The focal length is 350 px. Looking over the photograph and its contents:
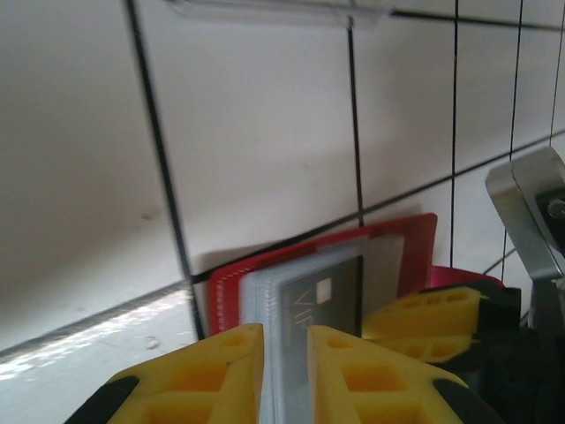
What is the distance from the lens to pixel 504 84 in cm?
27.2

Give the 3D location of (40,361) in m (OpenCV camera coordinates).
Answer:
(-0.075, 0.046, 0.107)

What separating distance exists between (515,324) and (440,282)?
0.084 metres

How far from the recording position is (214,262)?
0.139 m

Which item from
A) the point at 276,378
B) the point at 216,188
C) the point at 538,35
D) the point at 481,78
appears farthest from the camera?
the point at 538,35

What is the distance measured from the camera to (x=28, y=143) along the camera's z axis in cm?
9.7

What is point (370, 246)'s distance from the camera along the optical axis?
180 millimetres

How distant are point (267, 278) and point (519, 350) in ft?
0.308

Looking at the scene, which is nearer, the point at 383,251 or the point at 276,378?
the point at 276,378

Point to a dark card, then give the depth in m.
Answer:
[334, 296], 0.166 m

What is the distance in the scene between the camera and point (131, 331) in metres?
0.123

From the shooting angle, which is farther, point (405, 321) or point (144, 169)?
point (405, 321)

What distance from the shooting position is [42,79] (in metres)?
0.096

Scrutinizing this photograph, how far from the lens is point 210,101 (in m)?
0.128

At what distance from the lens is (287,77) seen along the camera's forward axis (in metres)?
0.146

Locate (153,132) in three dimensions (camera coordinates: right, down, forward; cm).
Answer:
(-4.3, -2.7, 11.7)

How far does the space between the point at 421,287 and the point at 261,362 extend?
0.523 feet

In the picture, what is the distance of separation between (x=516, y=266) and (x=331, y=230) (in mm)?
280
